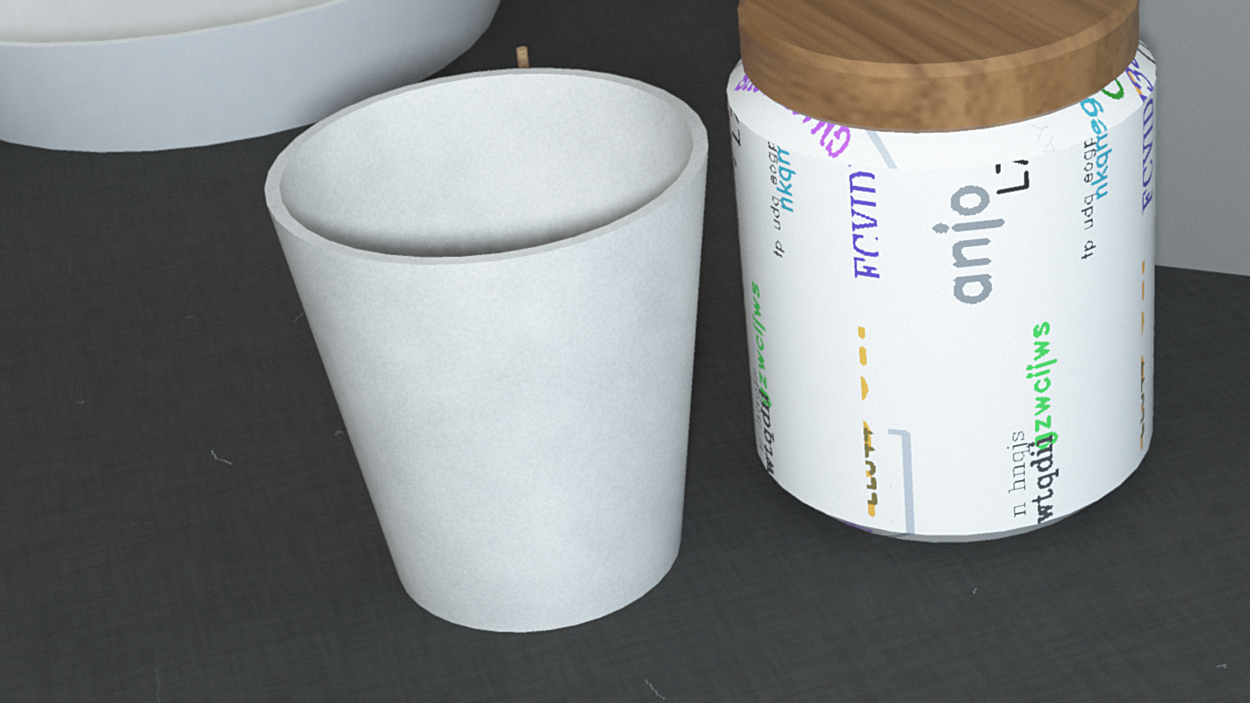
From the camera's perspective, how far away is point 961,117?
487mm

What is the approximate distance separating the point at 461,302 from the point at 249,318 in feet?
0.649

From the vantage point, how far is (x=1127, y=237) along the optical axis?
514mm

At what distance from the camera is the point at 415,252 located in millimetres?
551

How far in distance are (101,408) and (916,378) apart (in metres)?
0.221

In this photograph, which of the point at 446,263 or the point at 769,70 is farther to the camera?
the point at 769,70

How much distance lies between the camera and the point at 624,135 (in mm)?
536

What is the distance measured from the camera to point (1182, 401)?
0.580 metres

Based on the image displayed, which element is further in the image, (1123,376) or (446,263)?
(1123,376)

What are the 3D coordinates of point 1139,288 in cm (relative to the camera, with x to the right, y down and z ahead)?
(10.8, -1.3, 52.6)

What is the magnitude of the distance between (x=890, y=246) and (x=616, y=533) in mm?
82

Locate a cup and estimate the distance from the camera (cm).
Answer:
[512, 354], 48.1 cm

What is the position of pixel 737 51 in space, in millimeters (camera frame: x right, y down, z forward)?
(35, -94, 781)

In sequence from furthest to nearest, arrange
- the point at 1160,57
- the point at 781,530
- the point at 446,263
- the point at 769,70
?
the point at 1160,57, the point at 781,530, the point at 769,70, the point at 446,263

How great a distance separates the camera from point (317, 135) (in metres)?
0.526

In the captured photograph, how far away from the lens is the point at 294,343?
2.116ft

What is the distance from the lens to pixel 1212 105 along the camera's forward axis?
1.999ft

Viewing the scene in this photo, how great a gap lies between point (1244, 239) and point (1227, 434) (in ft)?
0.249
